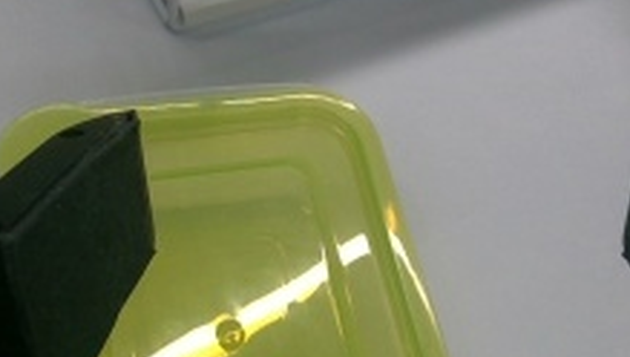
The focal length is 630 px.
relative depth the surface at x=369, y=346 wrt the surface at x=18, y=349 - 14.0 cm
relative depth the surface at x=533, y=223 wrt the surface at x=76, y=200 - 16.6 cm
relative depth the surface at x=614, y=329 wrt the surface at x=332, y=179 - 3.3 cm
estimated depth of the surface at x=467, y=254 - 23.8 cm
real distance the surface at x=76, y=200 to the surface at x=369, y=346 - 15.0 cm
